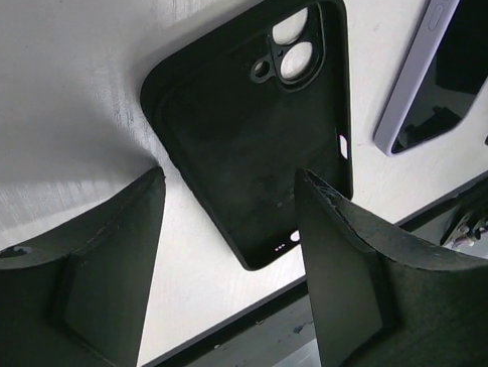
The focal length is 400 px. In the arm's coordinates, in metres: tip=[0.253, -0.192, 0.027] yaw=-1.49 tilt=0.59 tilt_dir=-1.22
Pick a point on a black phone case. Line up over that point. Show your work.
Black phone case: pixel (235, 125)
Going straight down, the gripper lands at: (218, 163)
Error right in the image: about 0.008 m
Error up in the image: about 0.016 m
Image right, in the arm's axes = (cos(yaw), sin(yaw)) = (cos(-1.49), sin(-1.49)) = (0.081, -0.997)
Image up, in the arm's axes = (-sin(yaw), cos(yaw)) = (0.997, 0.081)
Move = error right * image right + error up * image up = 0.008 * (0.081, -0.997) + 0.016 * (0.997, 0.081) = (0.017, -0.007) m
Target = tip + move = (0.253, -0.192) + (0.017, -0.007) = (0.270, -0.199) m
Distance to move = sqrt(0.017^2 + (-0.007)^2) = 0.018 m
Lined up to begin with (within 0.02 m)? 0.018 < 0.02, so yes
